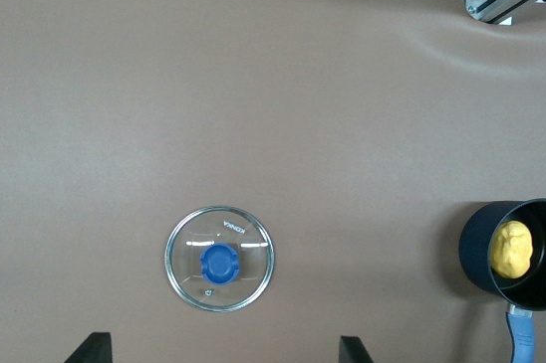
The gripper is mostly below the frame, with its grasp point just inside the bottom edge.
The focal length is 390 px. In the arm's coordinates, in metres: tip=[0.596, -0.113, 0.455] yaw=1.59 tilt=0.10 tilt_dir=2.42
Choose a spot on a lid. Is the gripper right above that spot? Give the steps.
Lid: pixel (219, 253)
Spot straight below the gripper: (224, 251)
Error right in the image ~ -0.007 m
Error up in the image ~ -0.002 m
Image right, in the arm's axes = (cos(yaw), sin(yaw)) = (cos(1.59), sin(1.59)) = (-0.019, 1.000)
Image up, in the arm's axes = (-sin(yaw), cos(yaw)) = (-1.000, -0.019)
Move = error right * image right + error up * image up = -0.007 * (-0.019, 1.000) + (-0.002) * (-1.000, -0.019) = (0.002, -0.007) m
Goal = tip + move = (0.596, -0.113) + (0.002, -0.007) = (0.598, -0.120) m
Distance to move = sqrt(0.002**2 + (-0.007)**2) = 0.007 m
Lined up (within 0.02 m)? 0.007 < 0.02, so yes
